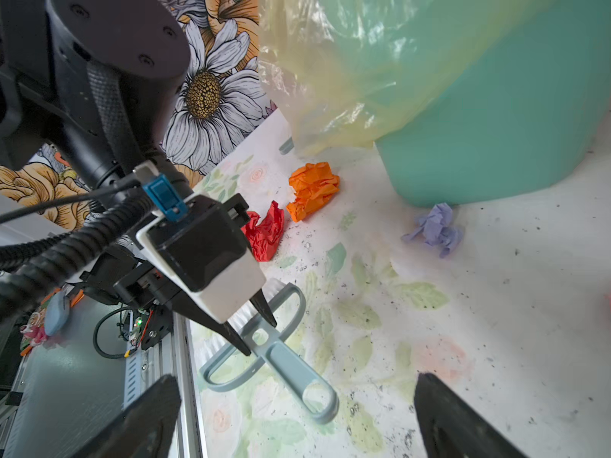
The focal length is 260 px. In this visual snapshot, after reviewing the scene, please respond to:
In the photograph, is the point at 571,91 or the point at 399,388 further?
the point at 399,388

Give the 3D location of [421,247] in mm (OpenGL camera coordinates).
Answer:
(135, -21, -305)

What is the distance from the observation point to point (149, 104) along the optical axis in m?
0.137

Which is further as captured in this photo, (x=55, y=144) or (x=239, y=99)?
(x=239, y=99)

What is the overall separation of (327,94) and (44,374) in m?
0.881

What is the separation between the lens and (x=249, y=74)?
67.2cm

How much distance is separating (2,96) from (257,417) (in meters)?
0.332

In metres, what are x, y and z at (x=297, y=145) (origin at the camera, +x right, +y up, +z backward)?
(-0.007, 0.063, -0.215)

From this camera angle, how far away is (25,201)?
0.588m

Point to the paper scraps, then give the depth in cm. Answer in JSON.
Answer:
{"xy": [314, 189], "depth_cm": 42.2}

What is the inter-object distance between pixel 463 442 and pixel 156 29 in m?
0.202

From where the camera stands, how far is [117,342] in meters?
0.498

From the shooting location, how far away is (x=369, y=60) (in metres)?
0.141

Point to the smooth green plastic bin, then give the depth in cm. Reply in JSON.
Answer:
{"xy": [513, 138], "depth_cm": 22.6}

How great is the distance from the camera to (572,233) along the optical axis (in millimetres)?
245

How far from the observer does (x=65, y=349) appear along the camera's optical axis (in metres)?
0.596

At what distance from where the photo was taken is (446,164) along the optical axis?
0.853 feet

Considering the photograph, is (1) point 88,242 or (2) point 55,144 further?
(2) point 55,144

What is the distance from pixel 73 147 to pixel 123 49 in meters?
0.080
